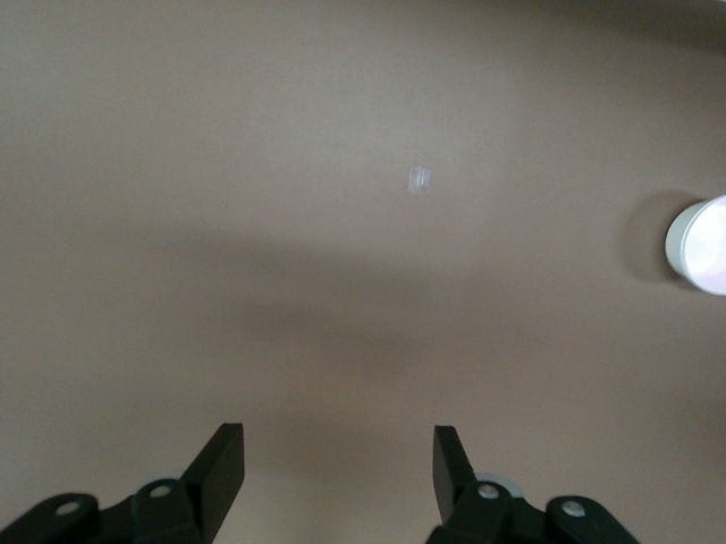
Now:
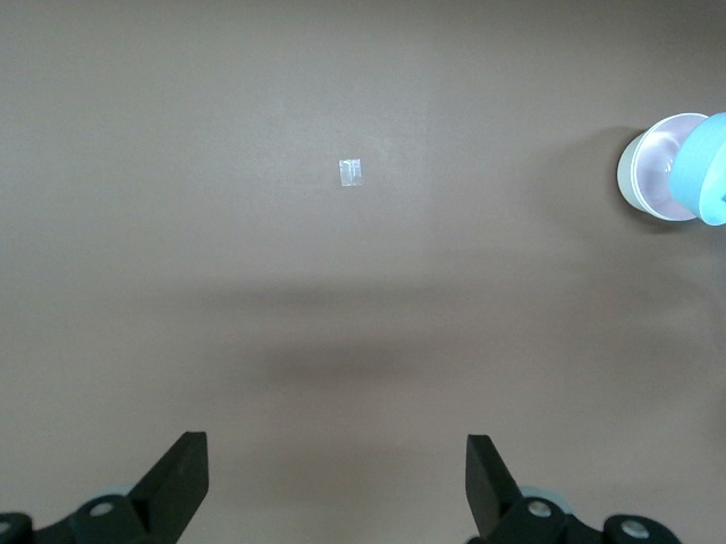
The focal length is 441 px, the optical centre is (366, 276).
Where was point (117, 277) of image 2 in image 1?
[176, 231]
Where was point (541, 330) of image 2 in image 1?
[559, 364]
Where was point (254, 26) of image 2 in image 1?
[360, 20]
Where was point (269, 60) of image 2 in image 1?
[367, 56]
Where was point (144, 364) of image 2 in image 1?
[184, 318]
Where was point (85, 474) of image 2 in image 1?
[107, 406]
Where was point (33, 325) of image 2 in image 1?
[88, 260]
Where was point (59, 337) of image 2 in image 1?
[110, 275]
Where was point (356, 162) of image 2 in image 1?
[427, 172]
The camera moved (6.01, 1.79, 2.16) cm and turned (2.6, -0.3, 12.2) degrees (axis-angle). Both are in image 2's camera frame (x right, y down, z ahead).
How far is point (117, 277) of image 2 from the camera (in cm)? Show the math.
In image 1: (176, 231)
Lens distortion: small
Without the rotation = (176, 231) rotated by (-2.6, 0.3, -12.2) degrees = (176, 292)
Disparity in x = 176 - 117 = 59 px
Pixels from centre = 176 - 366 = -190 px
Depth = (focal length × move right - pixels from centre × move ahead) / disparity = (441 × 6.01 - (-190) × 2.16) / 59 = (2650.41 - (-410.4)) / 59 = 3060.81 / 59 = 51.9 cm
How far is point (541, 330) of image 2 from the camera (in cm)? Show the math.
In image 1: (559, 364)
Lens distortion: small
Without the rotation = (559, 364) rotated by (-2.6, 0.3, -12.2) degrees = (580, 341)
Disparity in x = 580 - 541 = 39 px
Pixels from centre = 580 - 366 = 214 px
Depth = (focal length × move right - pixels from centre × move ahead) / disparity = (441 × 6.01 - 214 × 2.16) / 39 = (2650.41 - 462.24) / 39 = 2188.17 / 39 = 56.1 cm
